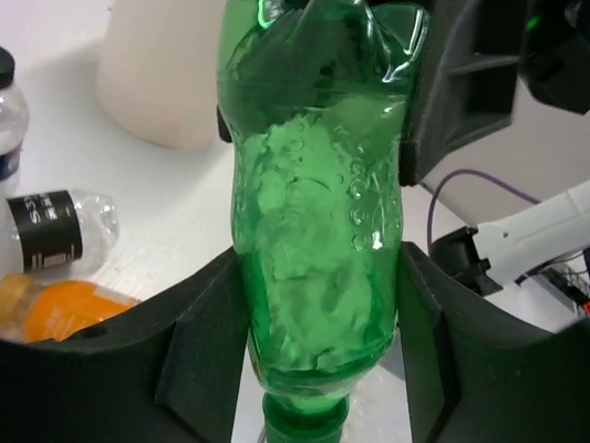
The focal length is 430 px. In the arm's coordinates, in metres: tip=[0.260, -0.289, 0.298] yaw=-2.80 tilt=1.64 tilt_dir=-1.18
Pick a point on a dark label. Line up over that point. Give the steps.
Dark label: at (52, 230)
Where the gripper would land: (323, 251)
Error right in the picture ≈ -0.103 m
Error up in the picture ≈ 0.129 m
Picture right, in the arm's axes = (cos(yaw), sin(yaw)) = (cos(-2.80), sin(-2.80)) = (-0.942, -0.335)
Picture up, in the arm's axes = (-sin(yaw), cos(yaw)) = (0.335, -0.942)
Move = error right × picture right + error up × picture up = -0.103 × (-0.942, -0.335) + 0.129 × (0.335, -0.942) = (0.140, -0.087) m
Target = tip + move = (0.260, -0.289) + (0.140, -0.087) = (0.400, -0.376) m
Length of the move = √(0.140² + (-0.087)²) = 0.165 m
Lined up already (within 0.02 m)? 0.165 ≥ 0.02, so no
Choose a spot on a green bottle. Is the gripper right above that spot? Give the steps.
Green bottle: at (316, 219)
Where the gripper would land: (323, 251)
Error right in the picture ≈ -0.019 m
Error up in the picture ≈ -0.014 m (measured parallel to the ground, though from here the point appears above the landing spot)
Picture right, in the arm's axes = (cos(yaw), sin(yaw)) = (cos(-2.80), sin(-2.80)) = (-0.942, -0.335)
Picture up, in the arm's axes = (-sin(yaw), cos(yaw)) = (0.335, -0.942)
Move = error right × picture right + error up × picture up = -0.019 × (-0.942, -0.335) + (-0.014) × (0.335, -0.942) = (0.013, 0.020) m
Target = tip + move = (0.260, -0.289) + (0.013, 0.020) = (0.273, -0.269) m
Length of the move = √(0.013² + 0.020²) = 0.024 m
Lined up (within 0.02 m)? 0.024 ≥ 0.02, so no
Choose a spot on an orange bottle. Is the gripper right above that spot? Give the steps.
Orange bottle: at (50, 308)
Where the gripper would land: (323, 251)
Error right in the picture ≈ -0.079 m
Error up in the picture ≈ 0.071 m (measured parallel to the ground, though from here the point appears below the landing spot)
Picture right, in the arm's axes = (cos(yaw), sin(yaw)) = (cos(-2.80), sin(-2.80)) = (-0.942, -0.335)
Picture up, in the arm's axes = (-sin(yaw), cos(yaw)) = (0.335, -0.942)
Move = error right × picture right + error up × picture up = -0.079 × (-0.942, -0.335) + 0.071 × (0.335, -0.942) = (0.098, -0.040) m
Target = tip + move = (0.260, -0.289) + (0.098, -0.040) = (0.358, -0.329) m
Length of the move = √(0.098² + (-0.040)²) = 0.106 m
Lined up (within 0.02 m)? 0.106 ≥ 0.02, so no
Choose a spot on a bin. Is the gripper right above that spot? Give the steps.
Bin: at (173, 33)
Where the gripper would land: (323, 251)
Error right in the picture ≈ -0.091 m
Error up in the picture ≈ 0.309 m
Picture right, in the arm's axes = (cos(yaw), sin(yaw)) = (cos(-2.80), sin(-2.80)) = (-0.942, -0.335)
Picture up, in the arm's axes = (-sin(yaw), cos(yaw)) = (0.335, -0.942)
Move = error right × picture right + error up × picture up = -0.091 × (-0.942, -0.335) + 0.309 × (0.335, -0.942) = (0.189, -0.261) m
Target = tip + move = (0.260, -0.289) + (0.189, -0.261) = (0.449, -0.550) m
Length of the move = √(0.189² + (-0.261)²) = 0.322 m
Lined up (within 0.02 m)? 0.322 ≥ 0.02, so no
